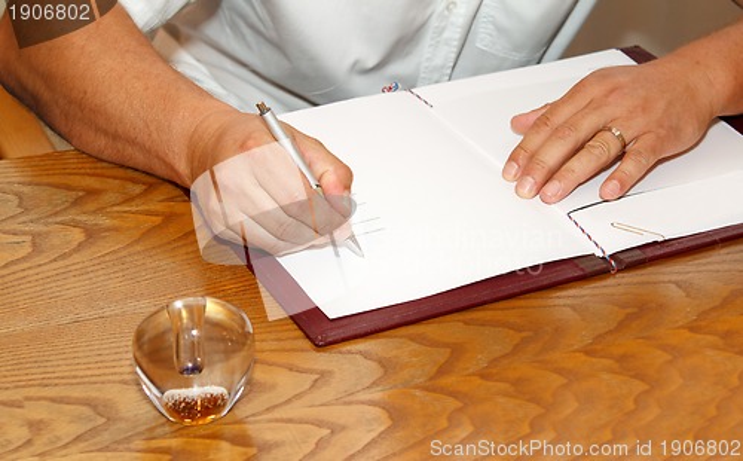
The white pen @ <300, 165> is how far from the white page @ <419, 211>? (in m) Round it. About 0.1 meters
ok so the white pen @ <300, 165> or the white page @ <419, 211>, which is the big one The white page
